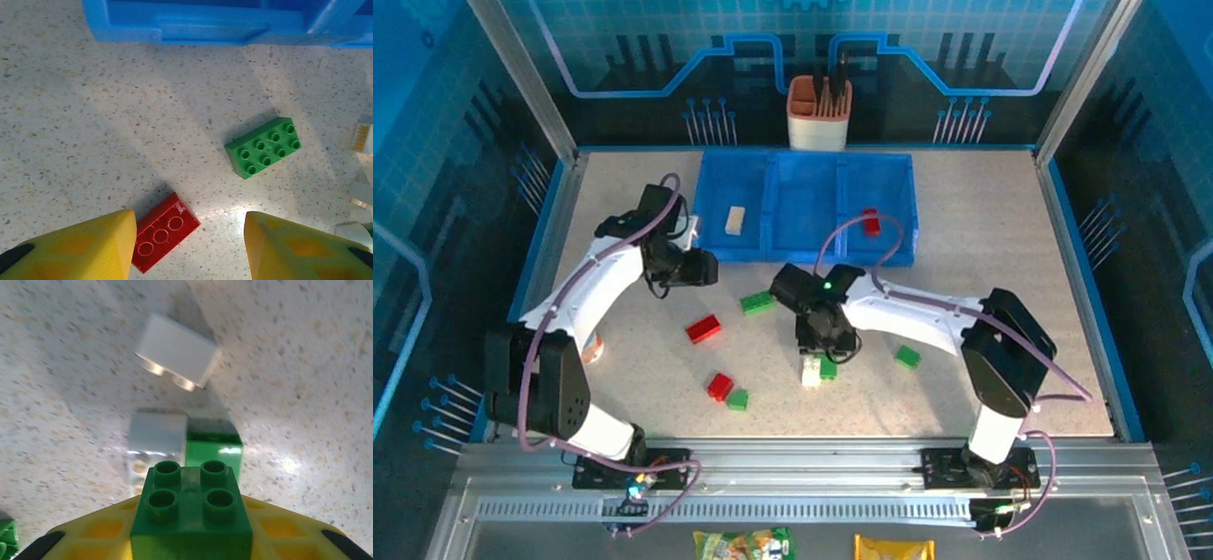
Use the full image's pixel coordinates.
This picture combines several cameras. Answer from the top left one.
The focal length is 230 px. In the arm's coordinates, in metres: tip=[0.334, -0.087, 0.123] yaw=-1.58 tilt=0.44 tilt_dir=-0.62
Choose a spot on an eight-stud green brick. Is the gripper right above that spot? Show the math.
Eight-stud green brick: at (263, 146)
Going straight down, the gripper lands at: (157, 164)
Offset right in the picture ≈ 0.090 m
Offset up in the picture ≈ 0.016 m
Picture right, in the arm's axes = (cos(yaw), sin(yaw)) = (cos(-1.58), sin(-1.58)) = (-0.009, -1.000)
Picture up, in the arm's axes = (-sin(yaw), cos(yaw)) = (1.000, -0.009)
Move = offset right × picture right + offset up × picture up = 0.090 × (-0.009, -1.000) + 0.016 × (1.000, -0.009) = (0.015, -0.090) m
Target = tip + move = (0.334, -0.087) + (0.015, -0.090) = (0.349, -0.177) m
Length of the move = √(0.015² + (-0.090)²) = 0.091 m
Lined up (within 0.02 m)? 0.091 ≥ 0.02, so no
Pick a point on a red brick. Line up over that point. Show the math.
Red brick: at (165, 231)
Going straight down, the gripper lands at: (157, 164)
Offset right in the picture ≈ 0.002 m
Offset up in the picture ≈ -0.052 m
Picture right, in the arm's axes = (cos(yaw), sin(yaw)) = (cos(-1.58), sin(-1.58)) = (-0.009, -1.000)
Picture up, in the arm's axes = (-sin(yaw), cos(yaw)) = (1.000, -0.009)
Move = offset right × picture right + offset up × picture up = 0.002 × (-0.009, -1.000) + (-0.052) × (1.000, -0.009) = (-0.052, -0.002) m
Target = tip + move = (0.334, -0.087) + (-0.052, -0.002) = (0.282, -0.089) m
Length of the move = √((-0.052)² + (-0.002)²) = 0.052 m
Lined up before moving (within 0.02 m)? 0.052 ≥ 0.02, so no
